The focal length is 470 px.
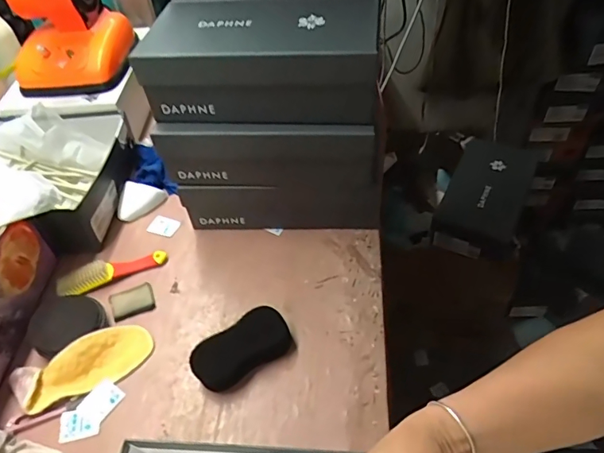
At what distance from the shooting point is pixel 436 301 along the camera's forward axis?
122.6 cm

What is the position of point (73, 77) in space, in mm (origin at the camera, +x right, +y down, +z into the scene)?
(-405, -264, 840)

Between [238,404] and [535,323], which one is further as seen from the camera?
[535,323]

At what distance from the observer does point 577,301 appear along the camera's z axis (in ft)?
4.655

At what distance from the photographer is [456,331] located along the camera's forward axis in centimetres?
131.2

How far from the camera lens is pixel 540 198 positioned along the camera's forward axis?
148.4 centimetres

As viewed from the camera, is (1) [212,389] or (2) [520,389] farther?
(1) [212,389]

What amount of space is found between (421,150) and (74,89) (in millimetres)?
877

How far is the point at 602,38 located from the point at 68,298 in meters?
1.210

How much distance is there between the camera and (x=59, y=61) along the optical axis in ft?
2.724

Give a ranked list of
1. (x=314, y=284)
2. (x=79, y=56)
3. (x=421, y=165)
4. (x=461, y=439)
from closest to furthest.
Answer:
1. (x=461, y=439)
2. (x=314, y=284)
3. (x=79, y=56)
4. (x=421, y=165)

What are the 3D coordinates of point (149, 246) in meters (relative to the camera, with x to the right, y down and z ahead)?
(-0.247, 0.033, 0.769)

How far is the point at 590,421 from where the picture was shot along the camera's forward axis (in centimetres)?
37.9

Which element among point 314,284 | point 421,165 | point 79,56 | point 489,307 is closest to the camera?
point 314,284

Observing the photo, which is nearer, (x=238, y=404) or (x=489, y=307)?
(x=238, y=404)

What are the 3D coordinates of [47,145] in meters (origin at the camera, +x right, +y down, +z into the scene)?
(-0.425, -0.136, 0.790)

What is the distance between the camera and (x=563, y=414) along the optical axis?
1.237 feet

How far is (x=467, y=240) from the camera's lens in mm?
1011

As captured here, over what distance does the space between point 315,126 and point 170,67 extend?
192 millimetres

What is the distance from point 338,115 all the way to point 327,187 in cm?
10.9

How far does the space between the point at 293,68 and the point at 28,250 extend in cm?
44.9

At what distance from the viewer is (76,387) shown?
1.959ft

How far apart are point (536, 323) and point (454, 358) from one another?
269mm
